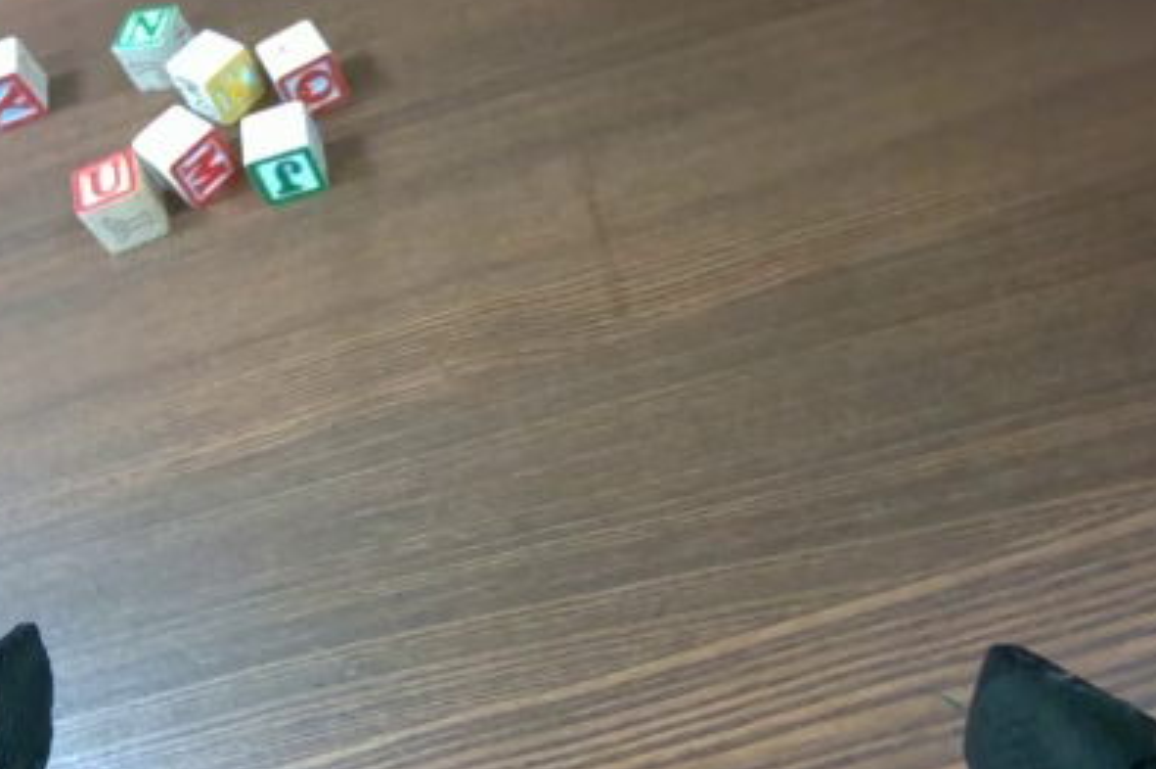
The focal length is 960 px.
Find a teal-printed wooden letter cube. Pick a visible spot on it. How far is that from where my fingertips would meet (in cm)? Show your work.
Where the fingertips would meet: pixel (508, 689), depth ≈ 9.5 cm
Teal-printed wooden letter cube: pixel (289, 168), depth ≈ 42.5 cm
Ahead = object depth - fingertip depth = 42.5 - 9.5 = 33.0 cm
Right of the fingertips ≈ -9.9 cm
Down from the fingertips ≈ -11.1 cm
Total distance = √(ahead² + right² + down²) = √(33.0² + (-9.9)² + (-11.1)²) = 36.2 cm
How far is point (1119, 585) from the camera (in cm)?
28.6
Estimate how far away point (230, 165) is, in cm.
44.5
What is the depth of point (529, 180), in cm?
41.7
